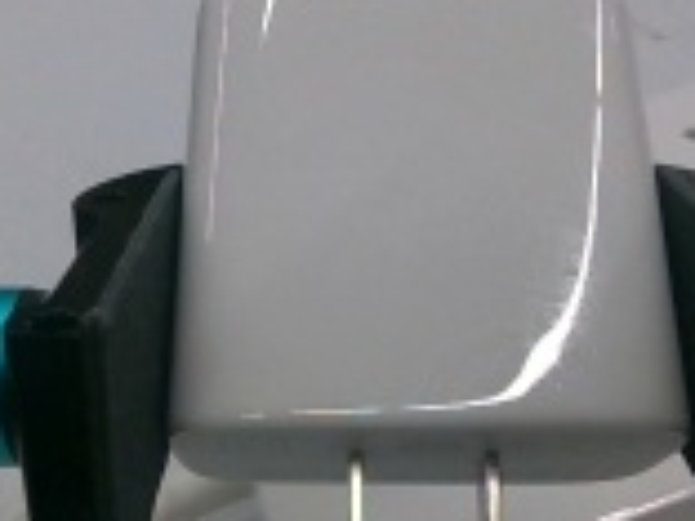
From this vantage point, how far off is pixel 470,77, in inches?

3.6

Please report the distance between the lens and the white charger seen at 412,233. Give it in inches.

3.3

Give me the depth of pixel 617,247. Give it in inches.

3.3

distance from camera to pixel 269,411, in inches?

3.1

